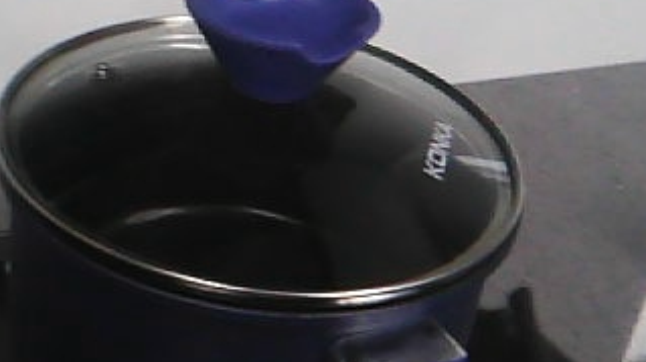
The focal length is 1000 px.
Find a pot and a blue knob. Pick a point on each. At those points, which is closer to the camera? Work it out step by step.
Pot: pixel (250, 332), depth ~ 25.8 cm
Blue knob: pixel (280, 31), depth ~ 29.8 cm
Comparison: 25.8 < 29.8
Closer to the camera: pot
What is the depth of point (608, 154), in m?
0.630
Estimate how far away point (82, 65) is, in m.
0.360
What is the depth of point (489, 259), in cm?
28.3
